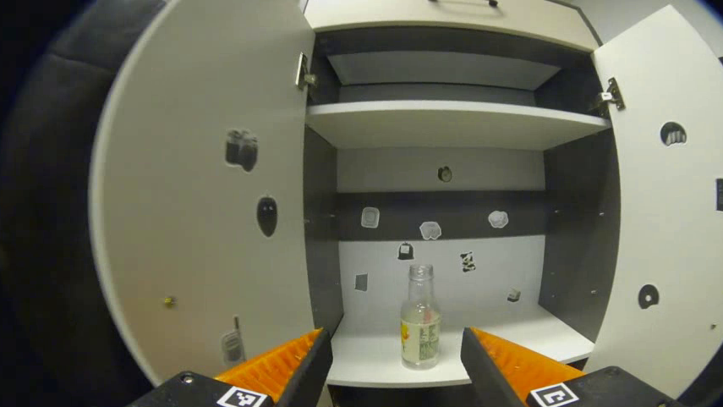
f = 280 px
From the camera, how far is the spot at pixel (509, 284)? 54.1cm
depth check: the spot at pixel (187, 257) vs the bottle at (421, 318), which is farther the bottle at (421, 318)
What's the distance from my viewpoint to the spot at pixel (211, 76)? 14.7cm
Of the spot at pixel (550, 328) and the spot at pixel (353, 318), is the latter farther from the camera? yes
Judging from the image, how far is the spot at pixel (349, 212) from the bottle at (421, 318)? 30.7cm
